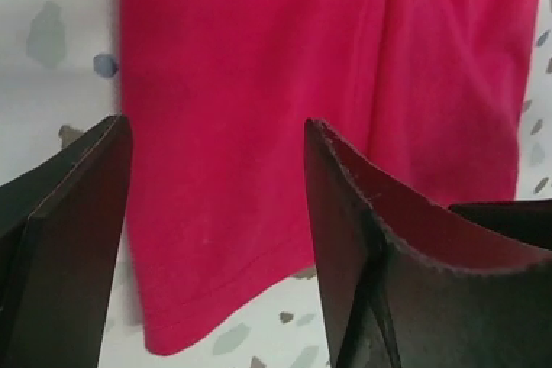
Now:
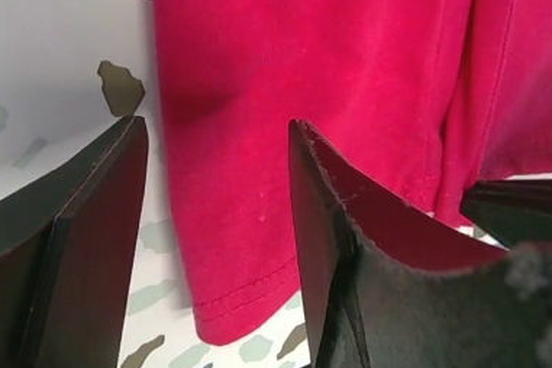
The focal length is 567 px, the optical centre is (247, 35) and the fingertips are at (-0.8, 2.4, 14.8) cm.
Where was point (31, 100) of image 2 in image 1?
[3, 155]
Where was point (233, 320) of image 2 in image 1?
[178, 332]
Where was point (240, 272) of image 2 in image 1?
[185, 289]
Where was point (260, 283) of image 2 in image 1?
[202, 299]
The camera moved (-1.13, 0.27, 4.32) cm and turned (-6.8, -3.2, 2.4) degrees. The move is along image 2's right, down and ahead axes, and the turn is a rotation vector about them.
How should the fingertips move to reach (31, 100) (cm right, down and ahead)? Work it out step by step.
Same point in image 1: (3, 155)
Lens distortion: small
Without the rotation = (3, 155) rotated by (6.8, 3.2, -2.4) degrees = (47, 93)
Parallax in x = 47 - 31 = 16 px
Pixels from centre = 47 - 247 = -200 px
Depth = (focal length * move right - pixels from centre * move ahead) / parallax = (567 * (-1.13) - (-200) * 4.32) / 16 = (-640.71 - (-864)) / 16 = 223.29 / 16 = 14.0 cm
Right of the camera = (x - centre x) * depth / focal length = (31 - 247) * 14.0 / 567 = -5.3 cm
Down from the camera = (y - centre y) * depth / focal length = (100 - 35) * 14.0 / 567 = 1.6 cm
From the fingertips = (right, down, depth) - fingertips = (-5.3, 1.6, 14.0) - (-0.8, 2.4, 14.8) = (-4.5, -0.8, -0.8) cm
Would closing now pinch that exact spot? maybe
